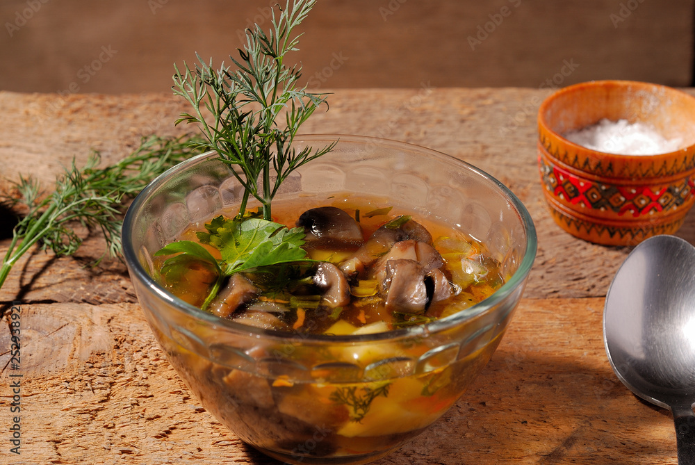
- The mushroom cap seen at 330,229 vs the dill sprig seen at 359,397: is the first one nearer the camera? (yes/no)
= No.
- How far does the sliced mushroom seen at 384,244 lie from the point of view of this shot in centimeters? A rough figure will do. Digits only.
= 34
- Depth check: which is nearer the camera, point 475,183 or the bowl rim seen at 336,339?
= bowl rim seen at 336,339
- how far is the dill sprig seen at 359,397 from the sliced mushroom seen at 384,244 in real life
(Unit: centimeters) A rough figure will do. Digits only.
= 8
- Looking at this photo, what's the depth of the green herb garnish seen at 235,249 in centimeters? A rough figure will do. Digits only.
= 33
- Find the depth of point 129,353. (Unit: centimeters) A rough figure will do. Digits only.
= 37
